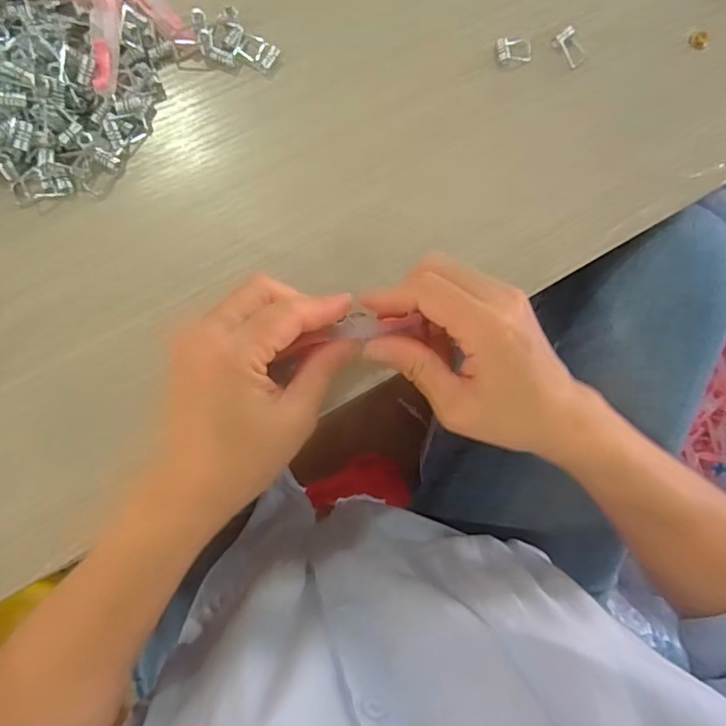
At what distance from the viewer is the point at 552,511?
1.264 ft

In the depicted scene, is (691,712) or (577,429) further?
(577,429)

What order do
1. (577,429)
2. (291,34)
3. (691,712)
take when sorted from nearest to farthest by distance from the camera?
(691,712)
(577,429)
(291,34)

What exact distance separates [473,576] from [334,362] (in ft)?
0.486

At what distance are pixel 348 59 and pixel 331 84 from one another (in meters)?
0.022

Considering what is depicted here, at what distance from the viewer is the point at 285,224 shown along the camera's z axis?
1.019 feet

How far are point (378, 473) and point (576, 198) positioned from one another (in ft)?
2.588

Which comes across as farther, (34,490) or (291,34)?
(291,34)

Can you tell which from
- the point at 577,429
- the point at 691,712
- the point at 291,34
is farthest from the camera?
the point at 291,34

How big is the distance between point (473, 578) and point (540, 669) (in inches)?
3.32

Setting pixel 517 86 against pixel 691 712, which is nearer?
pixel 691 712

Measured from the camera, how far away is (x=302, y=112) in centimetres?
31.9

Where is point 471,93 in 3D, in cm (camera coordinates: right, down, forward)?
(6.7, -16.5, 32.8)

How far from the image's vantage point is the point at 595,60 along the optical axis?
0.338m

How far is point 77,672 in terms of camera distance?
236 millimetres

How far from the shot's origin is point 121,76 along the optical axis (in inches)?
11.34

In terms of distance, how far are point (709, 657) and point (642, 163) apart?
292 millimetres

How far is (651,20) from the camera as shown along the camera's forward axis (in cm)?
34.9

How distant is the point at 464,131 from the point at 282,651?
307 millimetres

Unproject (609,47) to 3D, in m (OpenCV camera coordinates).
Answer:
(0.157, -0.201, 0.342)

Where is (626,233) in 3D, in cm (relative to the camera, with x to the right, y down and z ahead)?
(16.5, -8.1, 33.6)

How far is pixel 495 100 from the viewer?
327mm

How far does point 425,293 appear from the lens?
0.252 meters
